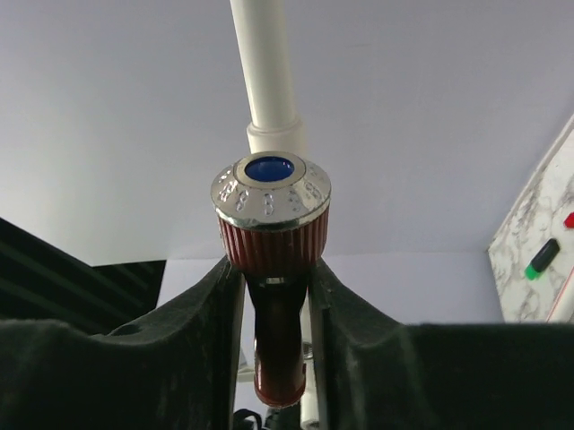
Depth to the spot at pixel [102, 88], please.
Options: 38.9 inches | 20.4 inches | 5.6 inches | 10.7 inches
20.4 inches
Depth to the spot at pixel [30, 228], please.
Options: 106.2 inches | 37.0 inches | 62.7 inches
37.0 inches
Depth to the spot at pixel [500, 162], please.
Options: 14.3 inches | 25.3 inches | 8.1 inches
25.3 inches
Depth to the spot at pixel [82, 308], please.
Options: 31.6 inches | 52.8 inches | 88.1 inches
88.1 inches
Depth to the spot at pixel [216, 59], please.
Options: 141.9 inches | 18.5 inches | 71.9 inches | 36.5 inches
18.5 inches
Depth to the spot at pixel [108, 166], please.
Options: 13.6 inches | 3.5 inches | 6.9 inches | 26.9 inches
26.9 inches
